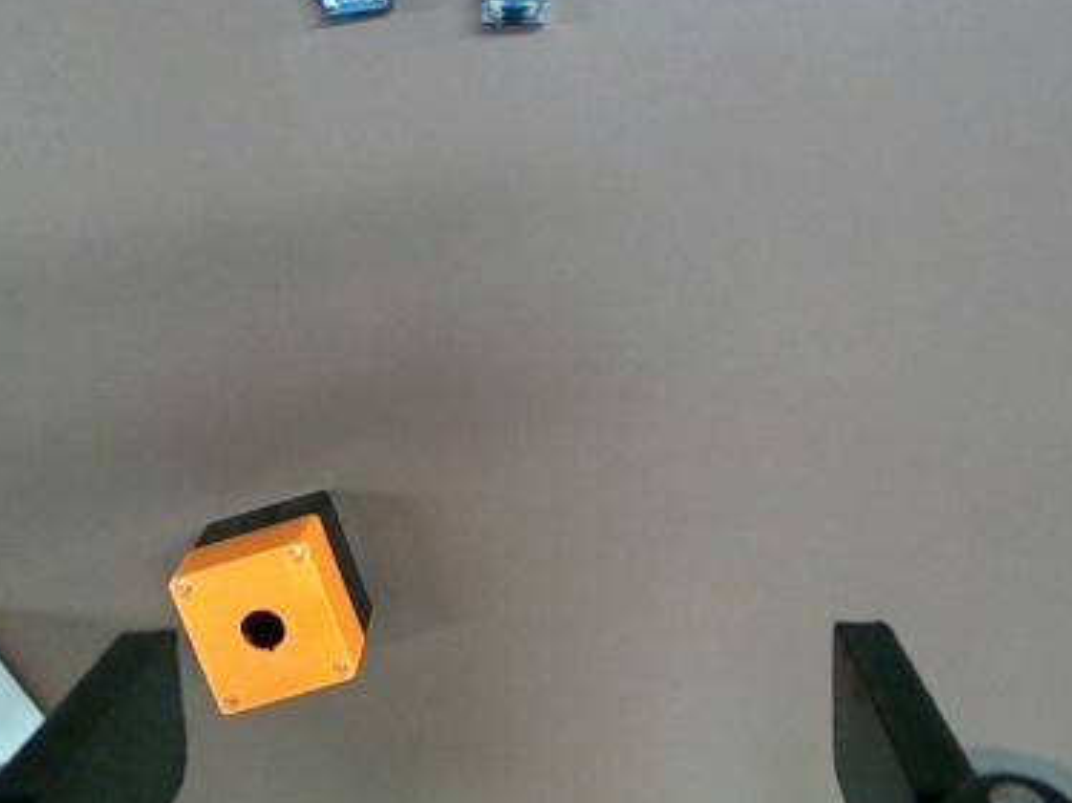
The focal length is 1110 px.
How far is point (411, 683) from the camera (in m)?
0.617
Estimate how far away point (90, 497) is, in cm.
58.8
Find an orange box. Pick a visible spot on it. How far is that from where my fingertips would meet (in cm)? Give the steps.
Where the fingertips would meet: pixel (507, 646), depth ≈ 16.4 cm
Orange box: pixel (270, 597), depth ≈ 53.9 cm
Forward = object depth − fingertip depth = 53.9 − 16.4 = 37.5 cm
Right of the fingertips ≈ -14.0 cm
Down from the fingertips ≈ 11.3 cm
Distance = √(forward² + right² + down²) = √(37.5² + (-14.0)² + 11.3²) = 41.6 cm
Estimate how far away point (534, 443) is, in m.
0.593
